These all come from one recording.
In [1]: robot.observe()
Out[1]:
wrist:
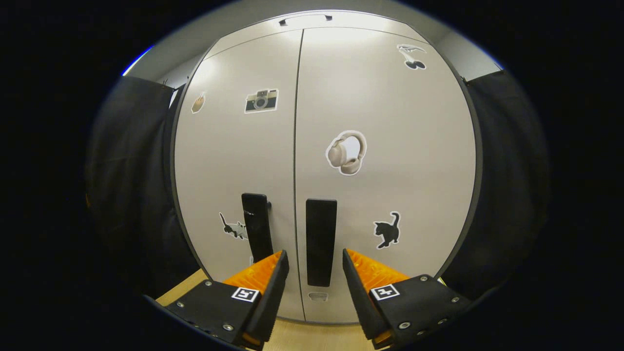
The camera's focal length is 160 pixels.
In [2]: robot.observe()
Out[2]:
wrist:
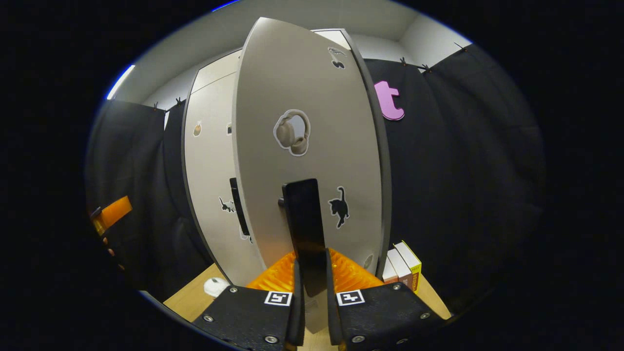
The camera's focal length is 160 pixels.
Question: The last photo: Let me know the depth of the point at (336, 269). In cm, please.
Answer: 9.4 centimeters

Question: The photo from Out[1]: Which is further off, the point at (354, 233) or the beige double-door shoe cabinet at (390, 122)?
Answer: the point at (354, 233)

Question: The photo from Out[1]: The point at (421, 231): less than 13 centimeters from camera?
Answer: nope

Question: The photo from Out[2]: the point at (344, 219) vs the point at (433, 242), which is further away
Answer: the point at (433, 242)

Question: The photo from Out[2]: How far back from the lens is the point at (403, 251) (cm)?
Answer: 27.8 centimeters

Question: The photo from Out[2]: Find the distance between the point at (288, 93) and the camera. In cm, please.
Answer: 11.6 centimeters

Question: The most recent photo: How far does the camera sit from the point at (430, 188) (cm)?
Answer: 57.2 centimeters

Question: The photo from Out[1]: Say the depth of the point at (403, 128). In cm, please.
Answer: 15.8 centimeters

